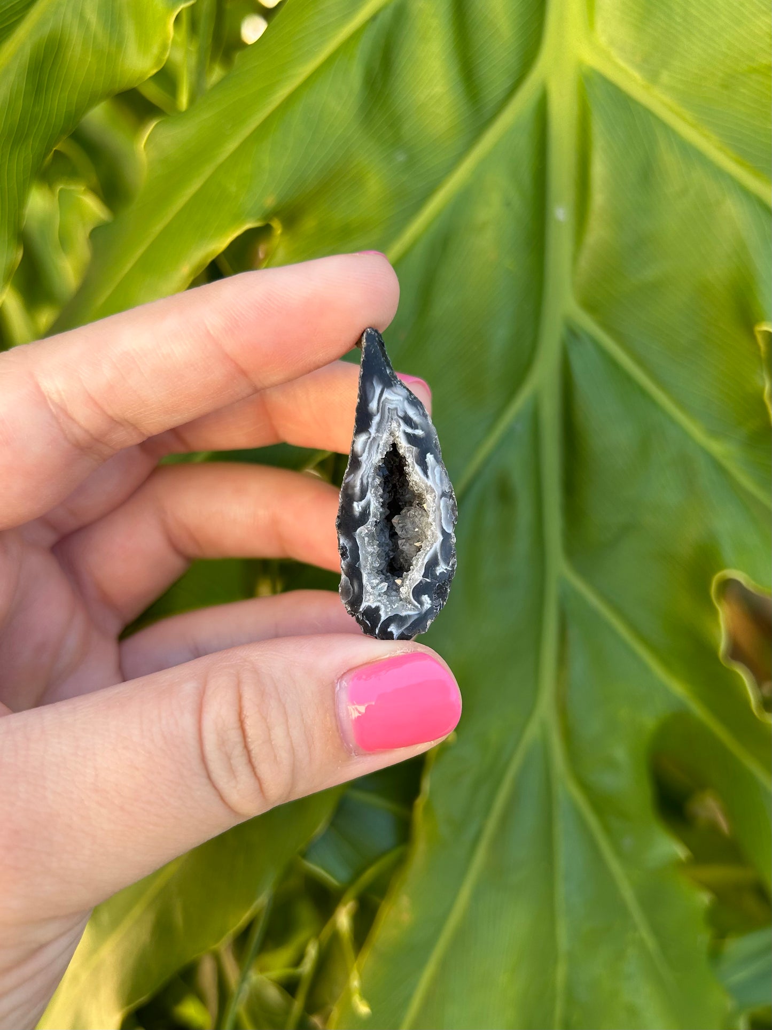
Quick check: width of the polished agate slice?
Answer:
1.5 cm.
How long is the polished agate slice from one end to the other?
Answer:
3.9 cm.
